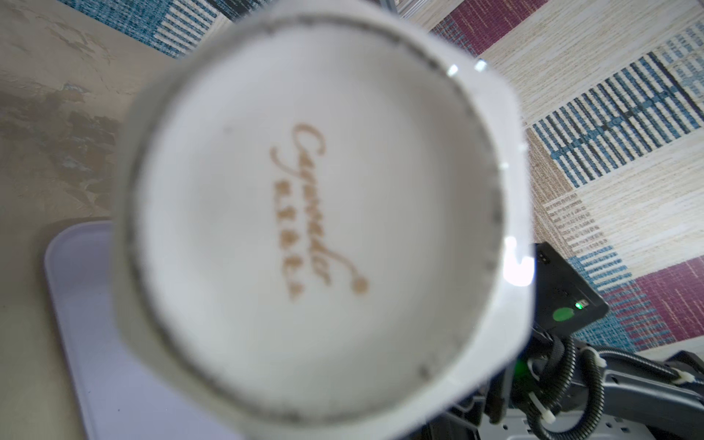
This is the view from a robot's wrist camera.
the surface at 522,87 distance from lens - 56.8 centimeters
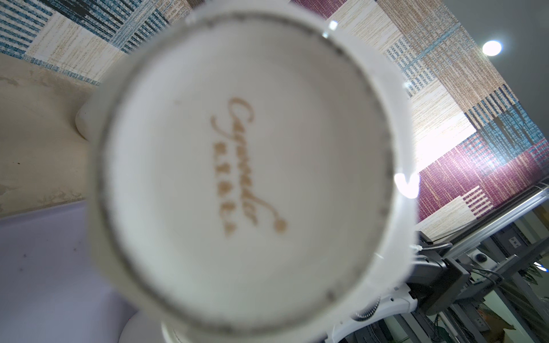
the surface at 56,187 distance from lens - 29.1 centimeters
